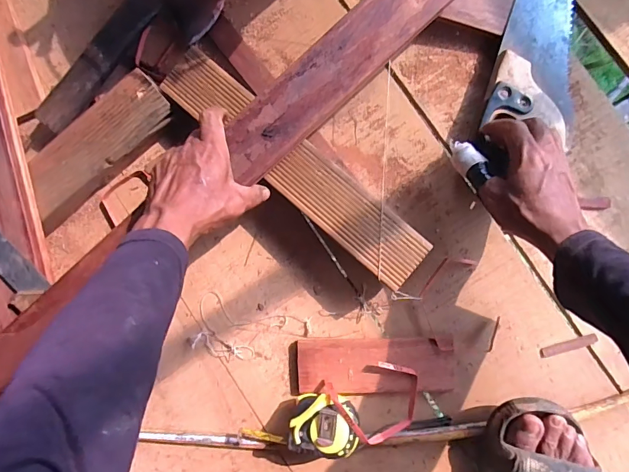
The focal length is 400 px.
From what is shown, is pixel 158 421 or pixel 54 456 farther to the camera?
pixel 158 421

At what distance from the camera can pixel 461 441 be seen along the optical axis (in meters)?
0.482

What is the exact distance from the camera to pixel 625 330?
0.313 meters

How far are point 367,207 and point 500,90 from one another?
0.701 ft

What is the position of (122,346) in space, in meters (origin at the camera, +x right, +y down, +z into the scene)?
(-0.127, 0.073, 0.263)

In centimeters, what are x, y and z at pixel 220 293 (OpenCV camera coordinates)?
(-12.2, 7.4, 51.5)

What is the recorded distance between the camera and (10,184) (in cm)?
47.7

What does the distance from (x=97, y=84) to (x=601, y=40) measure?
645 millimetres

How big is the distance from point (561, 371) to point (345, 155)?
1.225 ft

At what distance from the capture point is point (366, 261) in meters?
0.443

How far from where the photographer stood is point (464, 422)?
486mm

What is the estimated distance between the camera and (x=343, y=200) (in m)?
0.452

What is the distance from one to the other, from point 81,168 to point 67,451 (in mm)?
380

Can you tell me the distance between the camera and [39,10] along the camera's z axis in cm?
55.6

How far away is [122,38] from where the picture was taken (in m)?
0.521

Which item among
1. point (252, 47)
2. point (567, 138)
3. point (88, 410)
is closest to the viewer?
point (88, 410)

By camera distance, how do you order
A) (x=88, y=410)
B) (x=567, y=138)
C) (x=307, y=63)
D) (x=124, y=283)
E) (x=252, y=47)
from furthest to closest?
1. (x=252, y=47)
2. (x=567, y=138)
3. (x=307, y=63)
4. (x=124, y=283)
5. (x=88, y=410)

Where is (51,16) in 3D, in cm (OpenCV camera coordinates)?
(-37.1, -30.9, 55.6)

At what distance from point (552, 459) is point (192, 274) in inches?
18.51

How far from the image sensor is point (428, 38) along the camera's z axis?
510 mm

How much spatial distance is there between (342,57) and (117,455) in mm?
403

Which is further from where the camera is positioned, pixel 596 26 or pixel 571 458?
pixel 596 26

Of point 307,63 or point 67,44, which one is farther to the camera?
point 67,44
